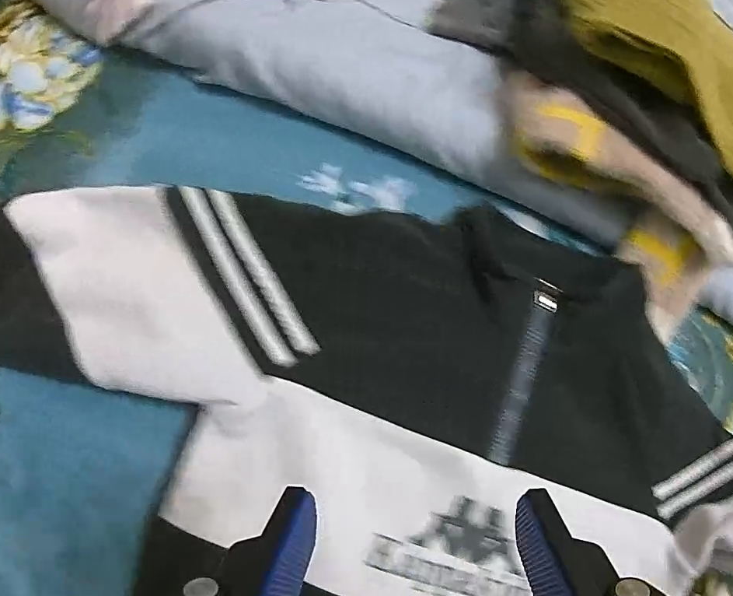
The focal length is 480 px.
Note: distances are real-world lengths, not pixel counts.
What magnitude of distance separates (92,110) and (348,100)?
0.809 feet

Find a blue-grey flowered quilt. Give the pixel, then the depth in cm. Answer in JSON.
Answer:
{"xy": [326, 19], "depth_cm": 38.3}

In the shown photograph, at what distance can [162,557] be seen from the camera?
24.7cm

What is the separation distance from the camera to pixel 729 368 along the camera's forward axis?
0.401 m

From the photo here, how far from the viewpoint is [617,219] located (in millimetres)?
376

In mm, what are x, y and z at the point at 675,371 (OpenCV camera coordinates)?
(247, 52, 323)

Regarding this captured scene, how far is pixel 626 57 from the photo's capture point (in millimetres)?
297

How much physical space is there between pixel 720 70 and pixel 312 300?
404 millimetres

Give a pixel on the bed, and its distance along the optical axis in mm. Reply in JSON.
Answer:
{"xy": [38, 447], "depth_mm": 289}

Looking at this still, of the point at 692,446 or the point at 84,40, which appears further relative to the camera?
the point at 84,40

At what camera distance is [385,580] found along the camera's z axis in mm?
277

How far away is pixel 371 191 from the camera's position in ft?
1.270

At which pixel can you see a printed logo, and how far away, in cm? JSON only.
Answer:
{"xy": [458, 556], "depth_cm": 28.7}

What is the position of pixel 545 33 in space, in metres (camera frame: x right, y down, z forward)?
(0.151, -0.243, 0.361)

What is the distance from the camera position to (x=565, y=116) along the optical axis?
1.081ft

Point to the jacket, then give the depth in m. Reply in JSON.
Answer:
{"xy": [403, 369], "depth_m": 0.317}

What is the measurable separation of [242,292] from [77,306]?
13.3 centimetres

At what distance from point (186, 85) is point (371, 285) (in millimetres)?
268

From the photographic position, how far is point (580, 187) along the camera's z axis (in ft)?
1.203

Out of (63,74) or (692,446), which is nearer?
(692,446)

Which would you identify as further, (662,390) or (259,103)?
(259,103)
